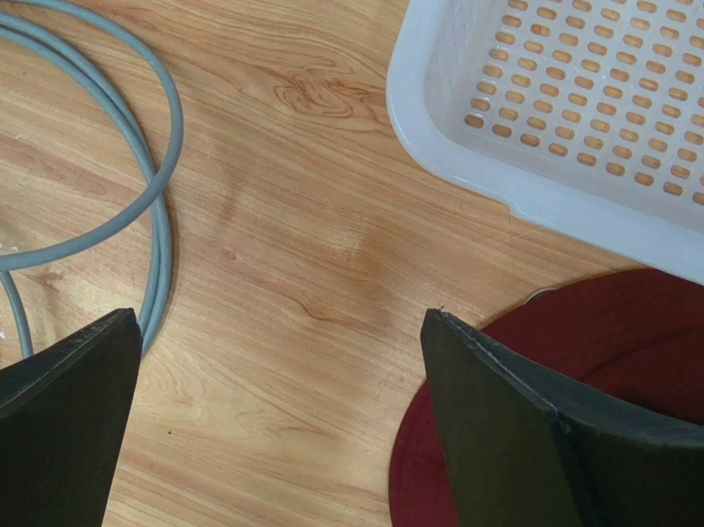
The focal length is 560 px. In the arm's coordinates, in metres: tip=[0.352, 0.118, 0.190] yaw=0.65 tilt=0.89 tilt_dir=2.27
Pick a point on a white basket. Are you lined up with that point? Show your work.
White basket: pixel (613, 74)
Where the gripper would land if lowered vertically: (302, 290)
Error right in the image ≈ 0.170 m
Error up in the image ≈ 0.117 m
Image right, in the arm's axes = (cos(yaw), sin(yaw)) = (cos(0.65), sin(0.65)) = (0.796, 0.605)
Image up, in the arm's axes = (-sin(yaw), cos(yaw)) = (-0.605, 0.796)
Move = error right · image right + error up · image up = 0.170 · (0.796, 0.605) + 0.117 · (-0.605, 0.796) = (0.065, 0.196) m
Target = tip + move = (0.352, 0.118) + (0.065, 0.196) = (0.417, 0.314) m
Distance to move = √(0.065² + 0.196²) = 0.206 m
Lined up (within 0.02 m)? 0.206 ≥ 0.02, so no
